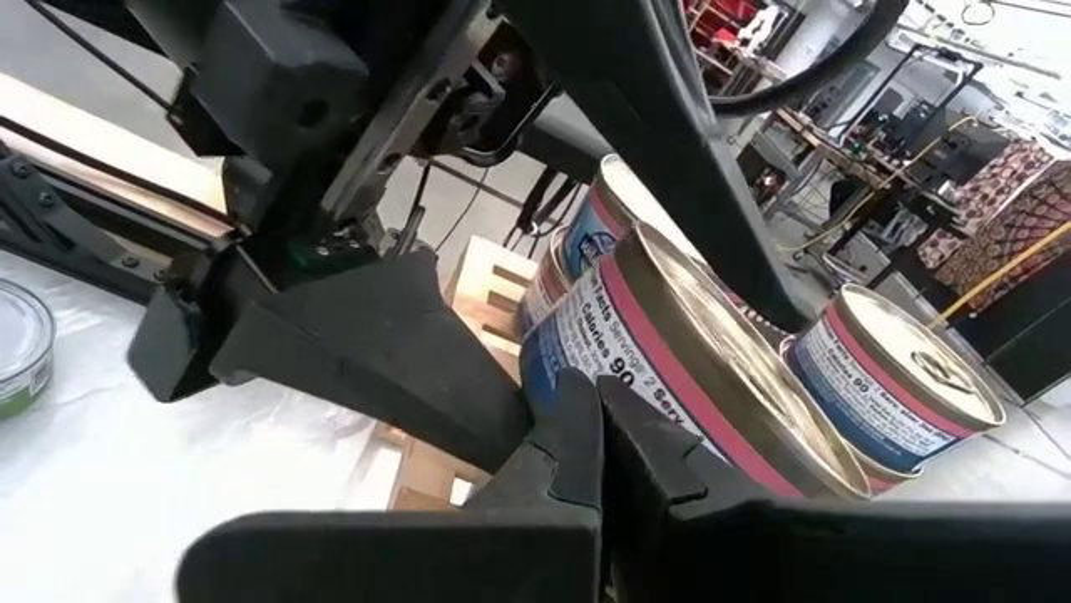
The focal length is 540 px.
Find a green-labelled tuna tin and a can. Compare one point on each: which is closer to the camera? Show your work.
Green-labelled tuna tin: at (27, 325), depth ~ 28.4 cm
Can: at (906, 401), depth ~ 22.6 cm
Compare the depths: 22.6 < 28.4
Closer: can
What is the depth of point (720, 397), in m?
0.12
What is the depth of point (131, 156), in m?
0.44
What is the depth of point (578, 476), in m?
0.07
